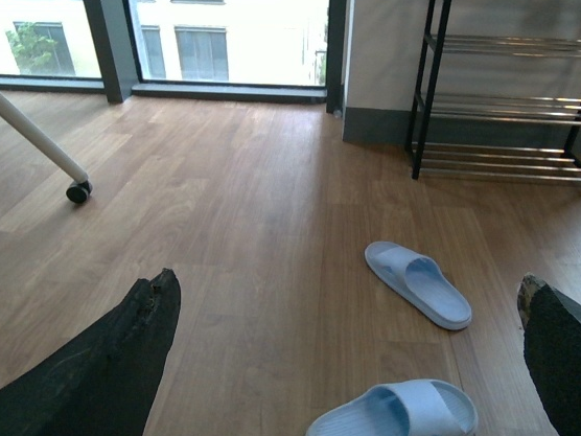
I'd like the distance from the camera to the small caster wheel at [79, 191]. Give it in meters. Estimated at 1.038 m.
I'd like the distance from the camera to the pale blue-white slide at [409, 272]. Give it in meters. Estimated at 0.776 m.
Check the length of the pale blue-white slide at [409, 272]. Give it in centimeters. Best guess, 23.6 cm.
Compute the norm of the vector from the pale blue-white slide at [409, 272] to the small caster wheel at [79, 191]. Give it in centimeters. It comes to 81.8 cm.
